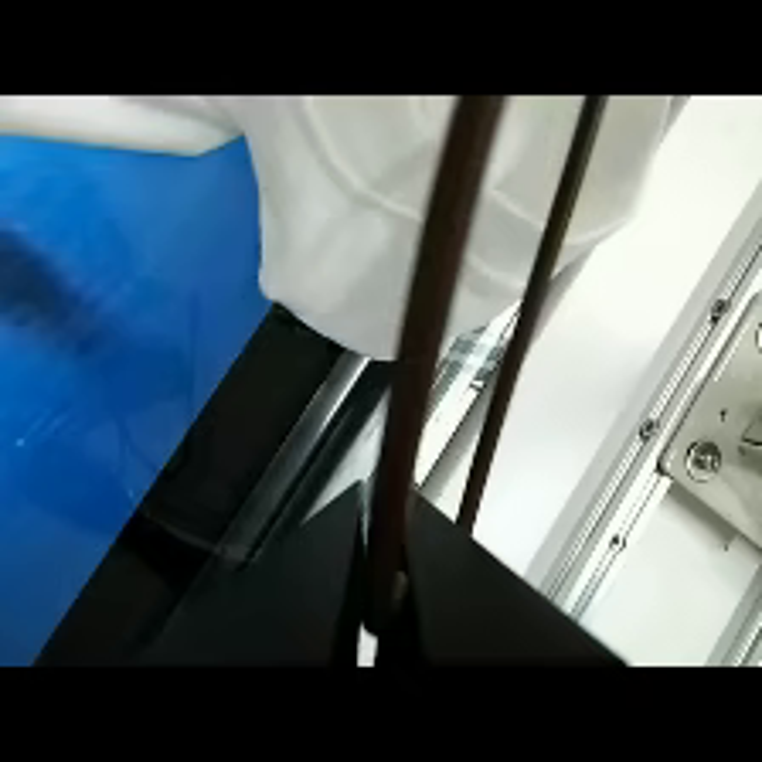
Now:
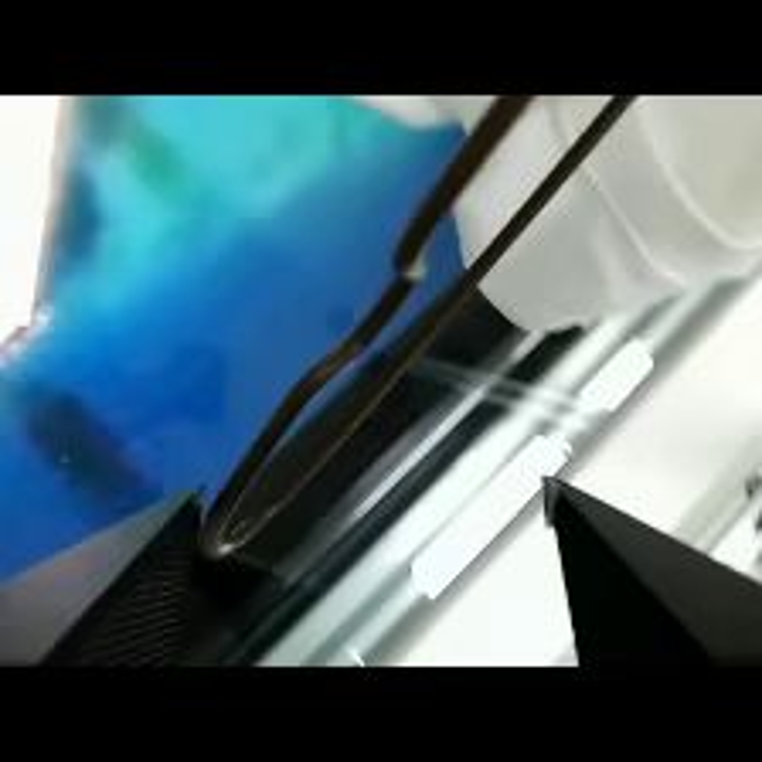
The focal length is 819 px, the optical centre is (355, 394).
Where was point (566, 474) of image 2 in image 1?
[446, 470]
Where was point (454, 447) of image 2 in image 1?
[316, 473]
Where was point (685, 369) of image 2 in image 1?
[555, 328]
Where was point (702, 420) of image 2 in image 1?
[583, 377]
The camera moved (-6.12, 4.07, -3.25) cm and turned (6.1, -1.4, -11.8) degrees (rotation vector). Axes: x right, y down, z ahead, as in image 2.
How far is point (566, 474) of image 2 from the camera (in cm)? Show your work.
Same point in image 1: (446, 470)
Lens distortion: small
With the camera's turn undone = (446, 470) rotated by (-6.1, 1.4, 11.8) degrees = (441, 578)
Disparity in x = 441 - 566 = -125 px
Pixels from centre = 441 - 355 = 86 px
Depth = (focal length × move right - pixels from centre × move ahead) / disparity = (819 × (-6.12) - 86 × (-3.25)) / (-125) = (-5012.28 - (-279.5)) / (-125) = -4732.78 / (-125) = 37.9 cm
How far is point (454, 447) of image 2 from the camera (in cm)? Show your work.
Same point in image 1: (316, 473)
Lens distortion: small
With the camera's turn undone = (316, 473) rotated by (-6.1, 1.4, 11.8) degrees = (311, 554)
Disparity in x = 311 - 454 = -143 px
Pixels from centre = 311 - 355 = -44 px
Depth = (focal length × move right - pixels from centre × move ahead) / disparity = (819 × (-6.12) - (-44) × (-3.25)) / (-143) = (-5012.28 - 143) / (-143) = -5155.28 / (-143) = 36.1 cm
